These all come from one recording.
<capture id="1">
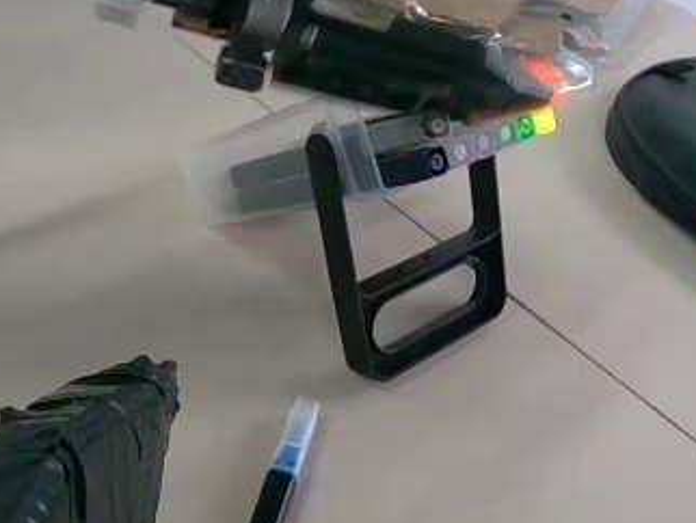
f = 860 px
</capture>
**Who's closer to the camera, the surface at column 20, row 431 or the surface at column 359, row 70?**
the surface at column 20, row 431

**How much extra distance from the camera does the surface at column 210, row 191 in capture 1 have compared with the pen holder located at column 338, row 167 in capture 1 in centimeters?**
7.7 cm

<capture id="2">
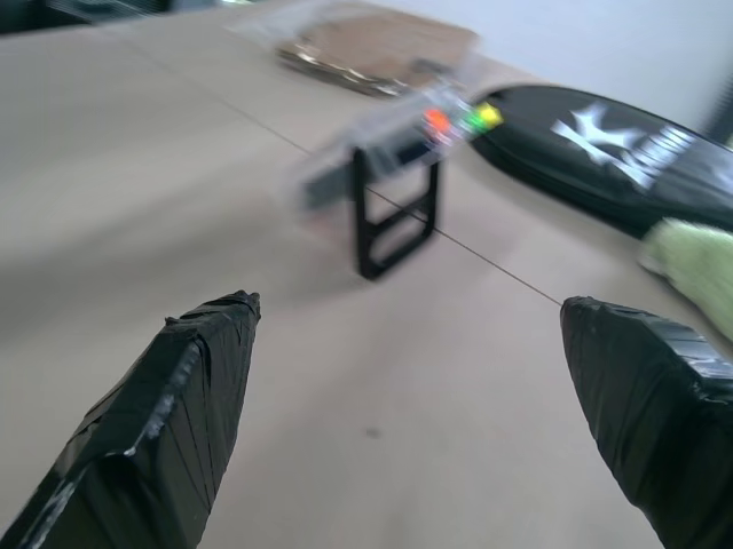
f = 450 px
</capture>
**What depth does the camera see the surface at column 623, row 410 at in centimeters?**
7.5 cm

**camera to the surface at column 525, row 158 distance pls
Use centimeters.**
37.3 cm

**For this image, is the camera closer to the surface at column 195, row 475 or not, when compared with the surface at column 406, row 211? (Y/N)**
Y

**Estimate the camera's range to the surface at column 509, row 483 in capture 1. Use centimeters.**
25.4 cm

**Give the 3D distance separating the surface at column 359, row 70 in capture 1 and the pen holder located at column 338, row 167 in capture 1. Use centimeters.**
2.8 cm

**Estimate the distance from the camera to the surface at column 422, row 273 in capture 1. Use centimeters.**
27.5 cm

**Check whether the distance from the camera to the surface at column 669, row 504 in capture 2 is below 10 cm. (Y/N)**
Y

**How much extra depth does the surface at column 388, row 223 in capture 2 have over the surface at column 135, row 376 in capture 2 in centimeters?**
20.2 cm

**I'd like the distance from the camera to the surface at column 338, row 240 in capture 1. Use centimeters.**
25.1 cm

